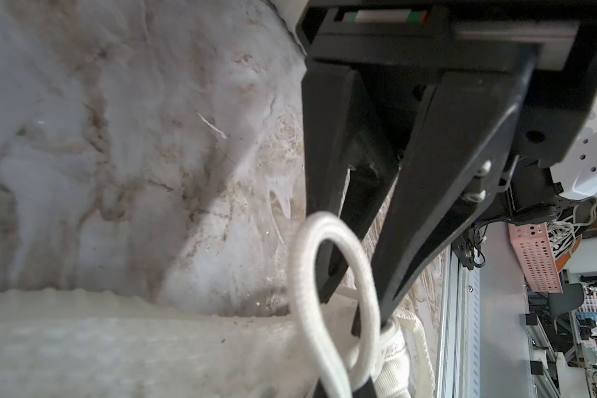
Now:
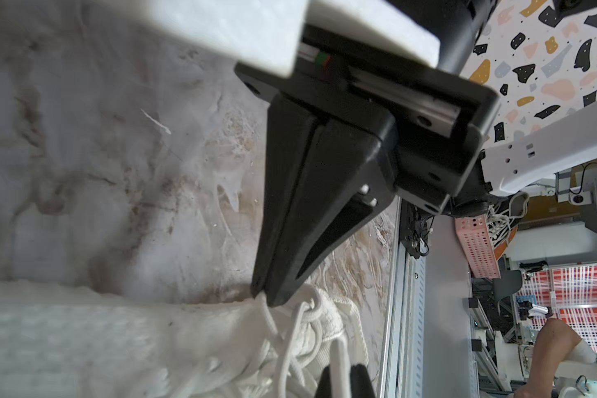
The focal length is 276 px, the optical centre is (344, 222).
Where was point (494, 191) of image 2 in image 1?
[565, 193]
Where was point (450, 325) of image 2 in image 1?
[506, 344]
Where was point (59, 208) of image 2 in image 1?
[120, 215]
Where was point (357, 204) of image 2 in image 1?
moved
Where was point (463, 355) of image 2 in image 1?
[521, 378]
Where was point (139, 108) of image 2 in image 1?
[196, 112]
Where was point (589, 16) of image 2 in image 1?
out of view
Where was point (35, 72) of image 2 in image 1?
[103, 79]
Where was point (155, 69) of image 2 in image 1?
[212, 73]
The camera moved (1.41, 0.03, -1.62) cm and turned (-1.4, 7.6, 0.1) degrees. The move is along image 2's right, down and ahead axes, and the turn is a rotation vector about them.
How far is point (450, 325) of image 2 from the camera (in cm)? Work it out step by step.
Same point in image 1: (506, 344)
Lens distortion: small, but non-square pixels can throw off triangulation
Depth ≈ 60.3 cm
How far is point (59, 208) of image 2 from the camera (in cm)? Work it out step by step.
Same point in image 1: (120, 215)
Lens distortion: small
With the camera's turn undone = (120, 215) rotated by (1.4, -7.6, -0.1) degrees = (51, 207)
Disparity in x = 51 - 59 = -8 px, too small to triangulate
Depth ≈ 11.8 cm
